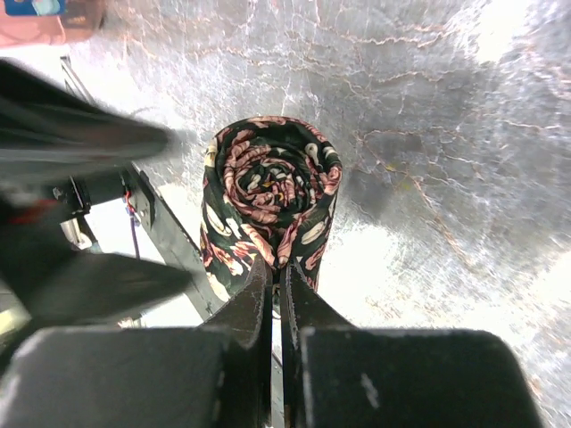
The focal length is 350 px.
- Which one's nearer, pixel (324,311) or pixel (460,81)? Reply in plain English.
- It's pixel (324,311).
- Which one's nearer, pixel (396,267) or pixel (552,94)? Reply in plain English.
- It's pixel (552,94).
- Which one's nearer, pixel (408,80) or pixel (415,259)? Reply in plain English.
- It's pixel (408,80).
- need distance pixel (408,80) to pixel (460,81)
Reply in plain English.
- Close to 0.023 m.
- What's the distance to pixel (262,244) from the camera position? Reply in plain English.
- The depth is 0.133 m.
- What's the as-the-crow-flies distance from pixel (552,94) to pixel (262,244)? Reply in plain English.
- About 0.112 m apart.
